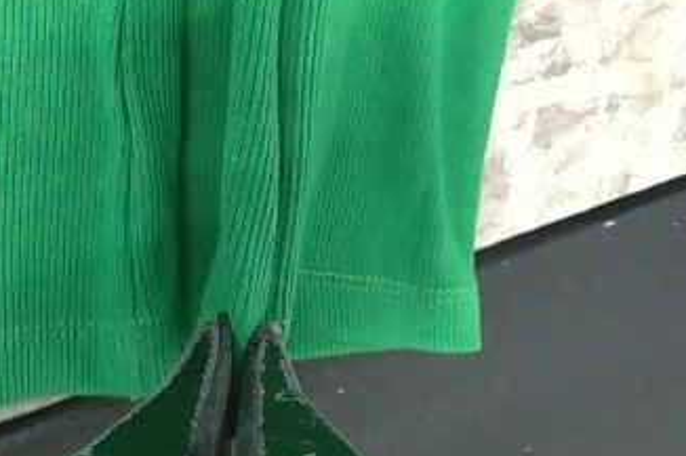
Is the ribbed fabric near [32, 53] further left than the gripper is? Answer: yep
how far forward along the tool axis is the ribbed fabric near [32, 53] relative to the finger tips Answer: around 4.8 centimeters
